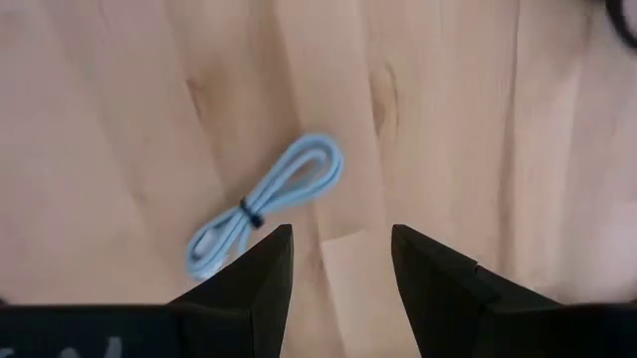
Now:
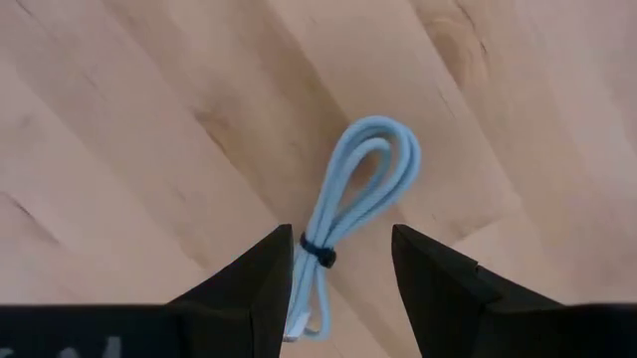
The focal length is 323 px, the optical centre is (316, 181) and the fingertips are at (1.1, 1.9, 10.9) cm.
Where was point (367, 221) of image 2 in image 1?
[288, 204]
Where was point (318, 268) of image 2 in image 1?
[246, 227]
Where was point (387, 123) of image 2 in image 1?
[330, 144]
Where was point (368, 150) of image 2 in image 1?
[311, 157]
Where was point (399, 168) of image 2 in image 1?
[326, 176]
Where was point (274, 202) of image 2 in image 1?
[223, 170]
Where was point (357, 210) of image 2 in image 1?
[288, 196]
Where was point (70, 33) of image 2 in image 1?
out of view
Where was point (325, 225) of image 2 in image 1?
[263, 199]
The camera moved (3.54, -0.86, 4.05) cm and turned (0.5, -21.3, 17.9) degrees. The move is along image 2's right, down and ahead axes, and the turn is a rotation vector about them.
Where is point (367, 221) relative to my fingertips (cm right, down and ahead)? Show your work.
In image 1: (288, 204)
Lens distortion: small
Corrected for the turn = (288, 204) rotated by (-0.5, 21.3, -17.9) degrees = (418, 196)
Parallax in x = 418 - 367 = 51 px
Pixels from centre = 418 - 316 = 102 px
Depth = (focal length × move right - pixels from centre × move ahead) / parallax = (323 × 3.54 - 102 × 4.05) / 51 = (1143.42 - 413.1) / 51 = 730.32 / 51 = 14.3 cm
Right of the camera = (x - centre x) × depth / focal length = (367 - 316) × 14.3 / 323 = 2.3 cm
Down from the camera = (y - centre y) × depth / focal length = (221 - 181) × 14.3 / 323 = 1.8 cm
From the fingertips = (right, down, depth) - fingertips = (2.3, 1.8, 14.3) - (1.1, 1.9, 10.9) = (1.2, -0.1, 3.4) cm
Between the fingers? no
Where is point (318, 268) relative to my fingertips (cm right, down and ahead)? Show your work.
In image 1: (246, 227)
Lens distortion: small
Corrected for the turn = (246, 227) rotated by (-0.5, 21.3, -17.9) degrees = (384, 230)
Parallax in x = 384 - 318 = 66 px
Pixels from centre = 384 - 316 = 68 px
Depth = (focal length × move right - pixels from centre × move ahead) / parallax = (323 × 3.54 - 68 × 4.05) / 66 = (1143.42 - 275.4) / 66 = 868.02 / 66 = 13.2 cm
Right of the camera = (x - centre x) × depth / focal length = (318 - 316) × 13.2 / 323 = 0.1 cm
Down from the camera = (y - centre y) × depth / focal length = (268 - 181) × 13.2 / 323 = 3.6 cm
From the fingertips = (right, down, depth) - fingertips = (0.1, 3.6, 13.2) - (1.1, 1.9, 10.9) = (-1.0, 1.7, 2.3) cm
Between the fingers? no
